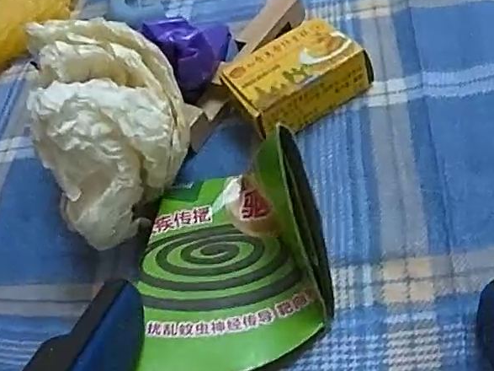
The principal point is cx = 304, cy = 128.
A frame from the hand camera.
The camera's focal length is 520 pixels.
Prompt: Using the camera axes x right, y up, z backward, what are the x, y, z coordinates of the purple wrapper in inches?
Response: (-1.5, 1.3, -6.4)

